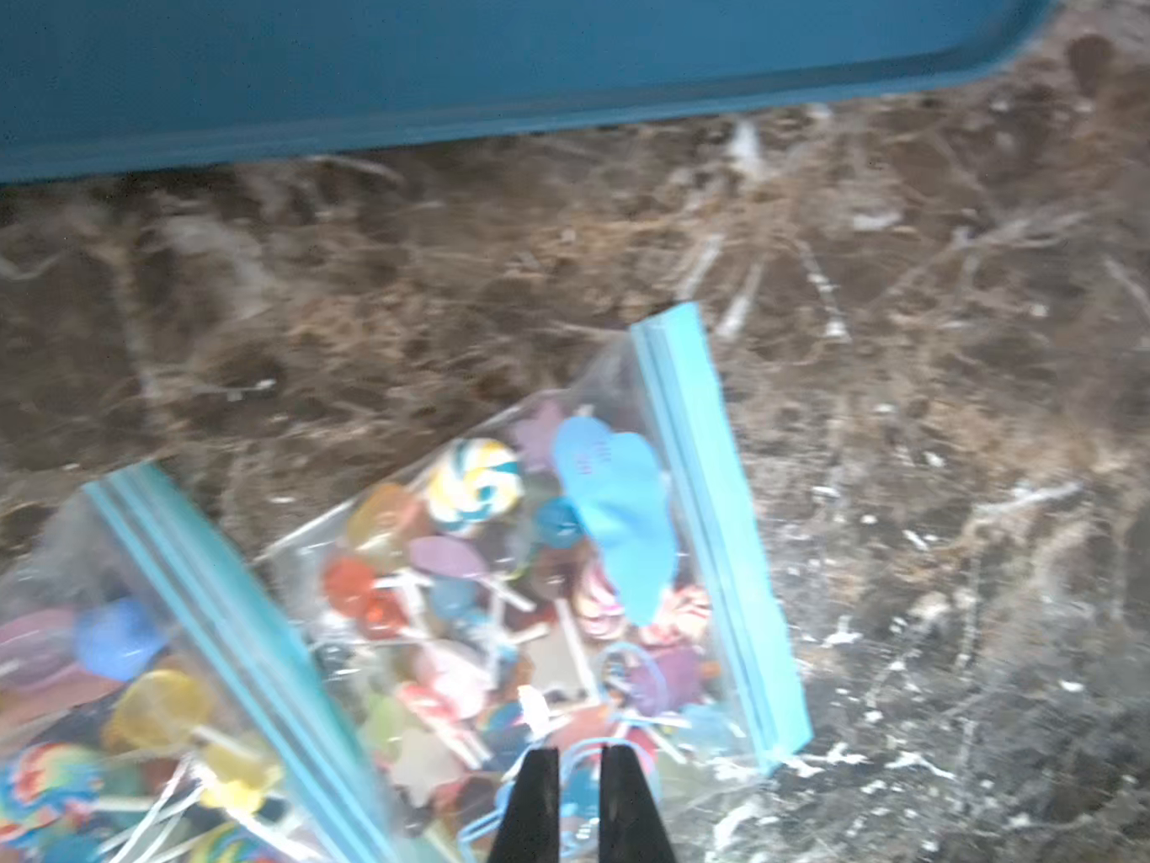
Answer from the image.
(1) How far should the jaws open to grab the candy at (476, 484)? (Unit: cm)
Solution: 2.8 cm
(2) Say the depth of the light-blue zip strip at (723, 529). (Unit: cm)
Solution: 19.0 cm
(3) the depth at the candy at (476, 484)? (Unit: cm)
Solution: 15.6 cm
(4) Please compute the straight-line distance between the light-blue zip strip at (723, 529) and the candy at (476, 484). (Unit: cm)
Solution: 8.5 cm
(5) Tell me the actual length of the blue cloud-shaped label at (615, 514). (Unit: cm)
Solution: 5.9 cm
